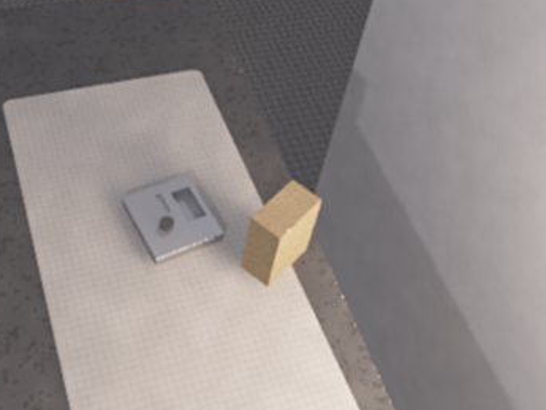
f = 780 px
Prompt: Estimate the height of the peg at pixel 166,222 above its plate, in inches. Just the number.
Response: 0.3

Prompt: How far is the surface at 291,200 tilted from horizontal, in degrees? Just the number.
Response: 0

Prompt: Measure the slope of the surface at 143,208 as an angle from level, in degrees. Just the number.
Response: 0

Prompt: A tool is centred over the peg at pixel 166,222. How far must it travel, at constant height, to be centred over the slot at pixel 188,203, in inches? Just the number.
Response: 1.7

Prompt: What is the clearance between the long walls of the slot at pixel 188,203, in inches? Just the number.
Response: 1.0

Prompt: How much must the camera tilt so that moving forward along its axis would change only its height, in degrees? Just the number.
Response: 39

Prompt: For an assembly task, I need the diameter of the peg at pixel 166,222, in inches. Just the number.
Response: 0.7

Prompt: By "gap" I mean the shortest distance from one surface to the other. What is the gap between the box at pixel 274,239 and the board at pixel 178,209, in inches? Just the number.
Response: 1.6

